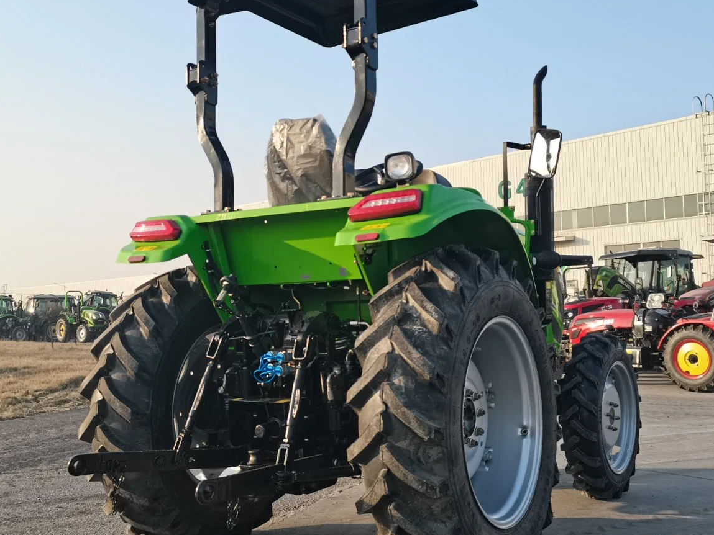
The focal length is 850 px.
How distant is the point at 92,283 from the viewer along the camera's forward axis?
213 ft

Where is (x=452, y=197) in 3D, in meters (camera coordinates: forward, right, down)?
(3.68, 0.41, -0.31)

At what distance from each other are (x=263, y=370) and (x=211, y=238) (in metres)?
0.71

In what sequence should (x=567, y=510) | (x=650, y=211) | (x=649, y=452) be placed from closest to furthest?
(x=567, y=510) → (x=649, y=452) → (x=650, y=211)

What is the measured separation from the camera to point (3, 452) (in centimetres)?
784

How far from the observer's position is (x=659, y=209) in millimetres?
31367

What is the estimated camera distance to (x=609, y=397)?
5.84 meters

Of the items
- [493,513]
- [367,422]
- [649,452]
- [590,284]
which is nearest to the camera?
[367,422]

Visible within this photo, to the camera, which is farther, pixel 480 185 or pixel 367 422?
pixel 480 185

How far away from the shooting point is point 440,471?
10.6 feet

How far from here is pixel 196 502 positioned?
13.6ft

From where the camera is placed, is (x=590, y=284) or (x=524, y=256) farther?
(x=590, y=284)

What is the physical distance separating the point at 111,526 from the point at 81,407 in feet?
22.8

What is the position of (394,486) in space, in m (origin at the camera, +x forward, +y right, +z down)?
(3.19, 0.14, 0.82)

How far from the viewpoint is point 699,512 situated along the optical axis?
211 inches

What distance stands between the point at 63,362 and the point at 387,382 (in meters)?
15.5

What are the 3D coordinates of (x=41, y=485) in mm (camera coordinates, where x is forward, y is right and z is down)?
(6300, -2379, 1645)

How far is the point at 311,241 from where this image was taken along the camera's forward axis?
3.93m

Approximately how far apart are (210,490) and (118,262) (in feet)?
5.30

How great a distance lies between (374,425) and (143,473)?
1.39 metres

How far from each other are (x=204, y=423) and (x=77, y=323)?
3365 centimetres

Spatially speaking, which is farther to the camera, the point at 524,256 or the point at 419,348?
the point at 524,256

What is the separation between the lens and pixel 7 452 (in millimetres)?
7878
